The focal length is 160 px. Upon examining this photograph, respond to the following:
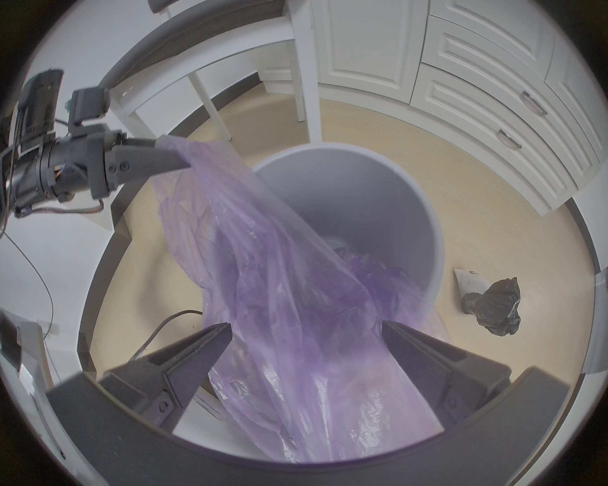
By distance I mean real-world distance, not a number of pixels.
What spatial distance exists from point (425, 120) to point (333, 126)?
379 millimetres

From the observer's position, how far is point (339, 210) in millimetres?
259

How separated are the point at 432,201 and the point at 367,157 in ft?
1.21

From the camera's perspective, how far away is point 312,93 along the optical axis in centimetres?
21.3

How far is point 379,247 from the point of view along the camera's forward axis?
228mm

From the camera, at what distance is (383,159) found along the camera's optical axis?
0.16 meters

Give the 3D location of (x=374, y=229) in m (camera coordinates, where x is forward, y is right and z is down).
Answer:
(0.228, 0.103, -0.021)

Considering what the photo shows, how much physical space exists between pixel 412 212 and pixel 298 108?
63.3cm

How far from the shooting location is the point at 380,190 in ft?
0.60

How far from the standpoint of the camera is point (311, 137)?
302 millimetres

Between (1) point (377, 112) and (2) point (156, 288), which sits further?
(1) point (377, 112)

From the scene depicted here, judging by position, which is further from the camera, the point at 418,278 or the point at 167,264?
the point at 167,264

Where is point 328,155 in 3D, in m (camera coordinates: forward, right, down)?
(0.183, 0.029, -0.106)

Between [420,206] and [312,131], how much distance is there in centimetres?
25.8

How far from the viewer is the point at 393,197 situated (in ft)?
0.56

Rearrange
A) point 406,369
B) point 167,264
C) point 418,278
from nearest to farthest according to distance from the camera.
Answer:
point 406,369 → point 418,278 → point 167,264

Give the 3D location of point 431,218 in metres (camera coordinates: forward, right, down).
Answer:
(0.128, 0.118, -0.023)

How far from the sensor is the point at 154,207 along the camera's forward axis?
0.54 metres

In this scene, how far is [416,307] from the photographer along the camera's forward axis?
10.7 centimetres

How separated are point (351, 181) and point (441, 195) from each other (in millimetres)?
397

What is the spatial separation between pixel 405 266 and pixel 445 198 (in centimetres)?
41.3

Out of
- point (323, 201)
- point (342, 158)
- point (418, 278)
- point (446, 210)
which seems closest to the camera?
point (418, 278)

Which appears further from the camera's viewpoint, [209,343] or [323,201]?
[323,201]
